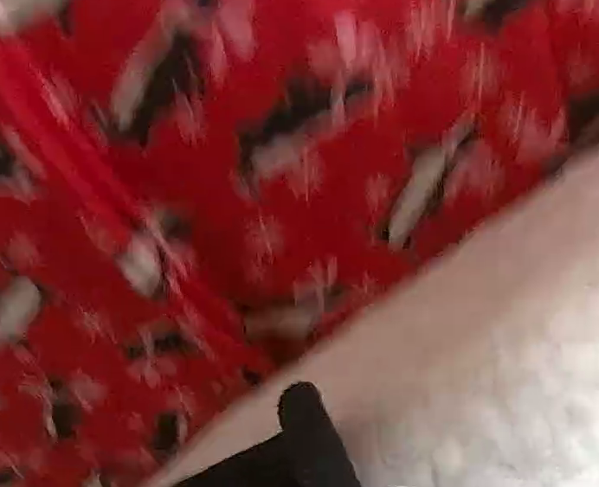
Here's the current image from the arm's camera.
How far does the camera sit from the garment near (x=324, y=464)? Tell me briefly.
I'd say 13.1 cm.
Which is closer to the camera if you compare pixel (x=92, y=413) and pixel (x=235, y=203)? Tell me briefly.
The nearer one is pixel (x=235, y=203).
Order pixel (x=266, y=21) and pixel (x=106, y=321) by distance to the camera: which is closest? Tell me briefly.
It's pixel (x=266, y=21).
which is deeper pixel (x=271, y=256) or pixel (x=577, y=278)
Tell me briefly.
Pixel (x=271, y=256) sits farther back.
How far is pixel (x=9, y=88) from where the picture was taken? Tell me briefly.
That's 16.5 cm.
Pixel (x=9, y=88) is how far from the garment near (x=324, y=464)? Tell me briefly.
roughly 16.4 cm
